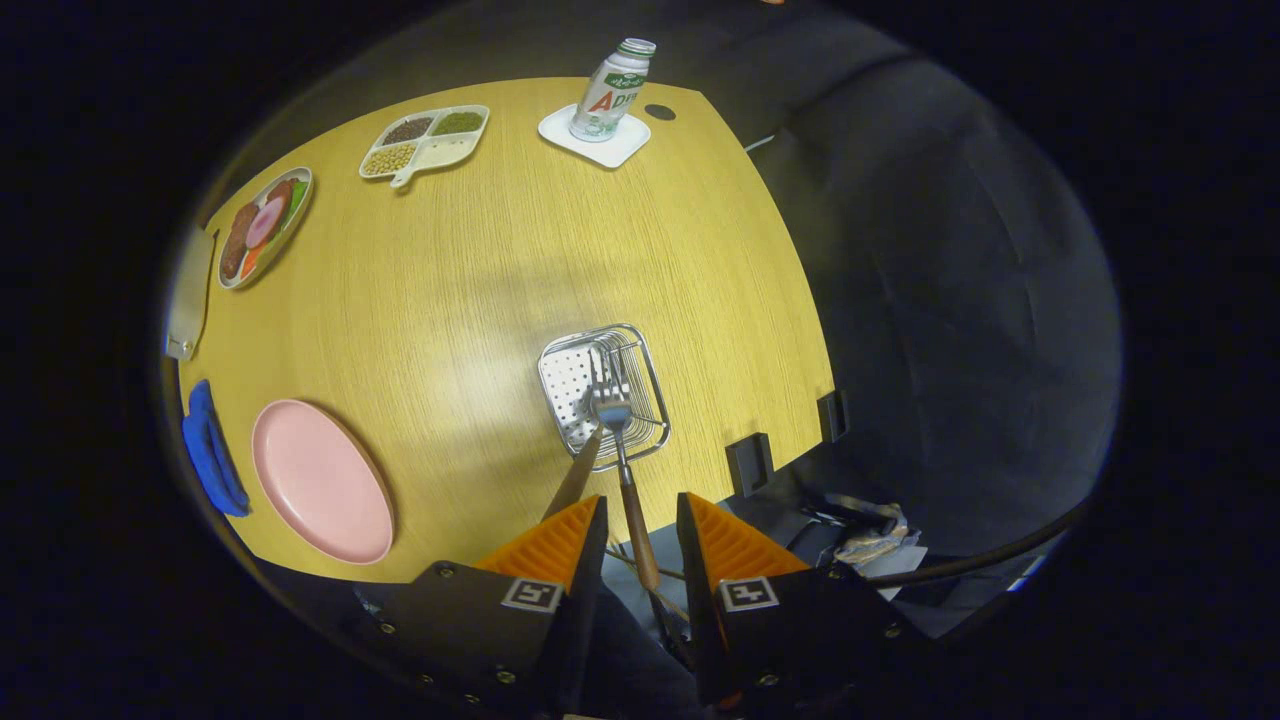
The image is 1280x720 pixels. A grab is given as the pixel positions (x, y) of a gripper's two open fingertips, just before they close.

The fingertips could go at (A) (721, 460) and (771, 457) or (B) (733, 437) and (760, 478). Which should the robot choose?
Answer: A

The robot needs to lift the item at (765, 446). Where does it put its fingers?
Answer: [[721, 476], [773, 454]]

